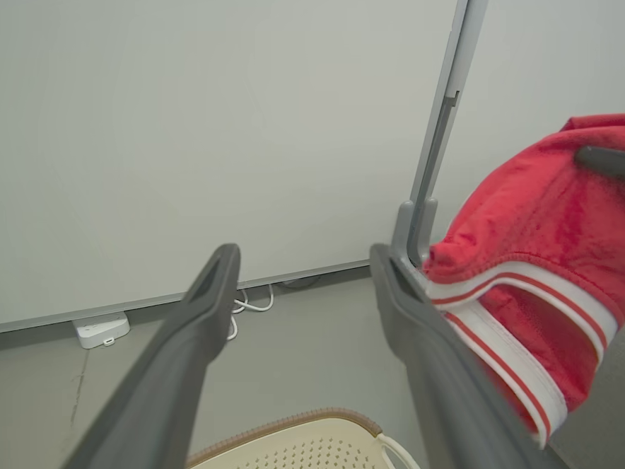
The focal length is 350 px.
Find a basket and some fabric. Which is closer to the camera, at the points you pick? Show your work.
Basket: at (317, 453), depth ≈ 46.5 cm
Fabric: at (550, 259), depth ≈ 18.4 cm
Comparison: 18.4 < 46.5
Closer to the camera: fabric
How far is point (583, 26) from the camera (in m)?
0.782
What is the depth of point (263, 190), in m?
0.688
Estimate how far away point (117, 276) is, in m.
0.657
